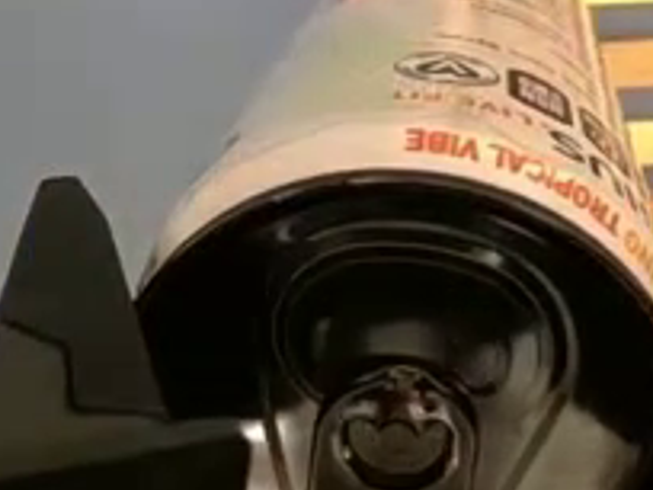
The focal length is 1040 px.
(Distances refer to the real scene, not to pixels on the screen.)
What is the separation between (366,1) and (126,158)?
8.30 inches

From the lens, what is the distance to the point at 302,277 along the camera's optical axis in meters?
0.09

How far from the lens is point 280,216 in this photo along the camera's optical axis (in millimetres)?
90

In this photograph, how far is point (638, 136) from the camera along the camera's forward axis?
0.33 metres

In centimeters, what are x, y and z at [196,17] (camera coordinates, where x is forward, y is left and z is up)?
(32.2, 4.0, 7.1)

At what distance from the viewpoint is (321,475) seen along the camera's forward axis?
0.09 m

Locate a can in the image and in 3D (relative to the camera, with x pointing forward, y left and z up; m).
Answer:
(411, 219), at (0.090, -0.007, 0.002)

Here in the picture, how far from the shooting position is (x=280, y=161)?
0.300ft

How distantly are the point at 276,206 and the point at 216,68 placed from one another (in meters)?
0.24

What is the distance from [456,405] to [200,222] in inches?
1.07

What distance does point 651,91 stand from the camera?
0.33 m

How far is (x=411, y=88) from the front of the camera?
10.0 centimetres

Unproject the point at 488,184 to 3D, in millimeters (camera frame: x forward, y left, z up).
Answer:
(87, -14, 5)

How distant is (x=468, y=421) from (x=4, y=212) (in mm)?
275

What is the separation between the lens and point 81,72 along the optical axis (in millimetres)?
326
